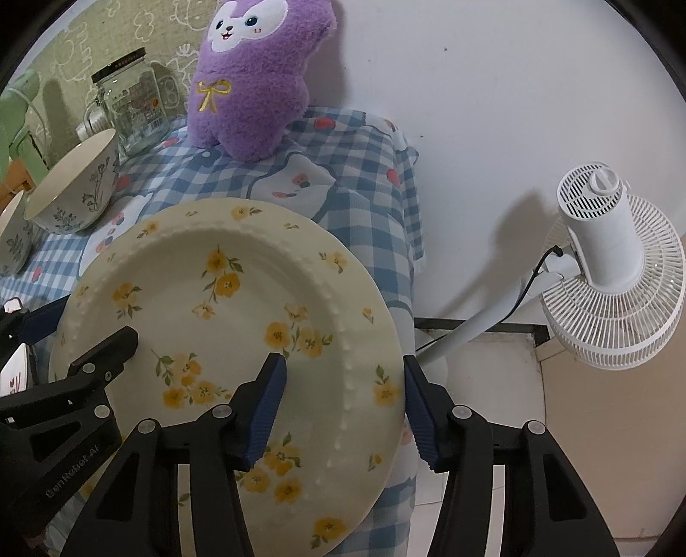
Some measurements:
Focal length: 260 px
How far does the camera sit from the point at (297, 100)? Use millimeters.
Maybe 174 mm.
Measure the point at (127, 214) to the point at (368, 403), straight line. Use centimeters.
roughly 25.0 cm
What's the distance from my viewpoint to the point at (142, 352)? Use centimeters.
Approximately 11.8 cm.
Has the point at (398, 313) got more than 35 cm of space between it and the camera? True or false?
false
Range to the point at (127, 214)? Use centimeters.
Around 17.5 cm.
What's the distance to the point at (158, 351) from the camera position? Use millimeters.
Roughly 120 mm.
